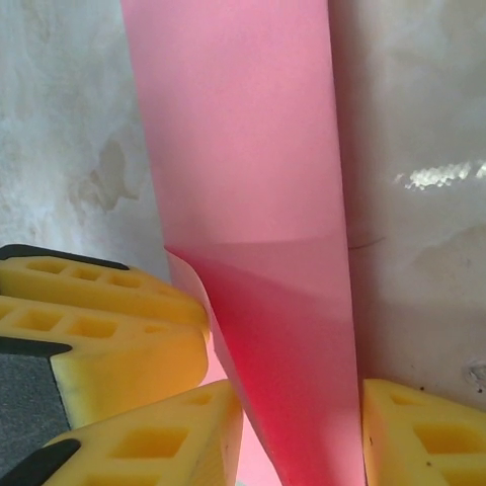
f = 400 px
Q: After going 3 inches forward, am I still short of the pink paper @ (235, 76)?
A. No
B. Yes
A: A.
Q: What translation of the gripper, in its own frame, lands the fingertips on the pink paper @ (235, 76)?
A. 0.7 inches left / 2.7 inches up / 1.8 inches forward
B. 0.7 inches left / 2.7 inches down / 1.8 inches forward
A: A.
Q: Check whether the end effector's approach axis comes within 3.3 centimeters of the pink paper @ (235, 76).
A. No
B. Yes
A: A.
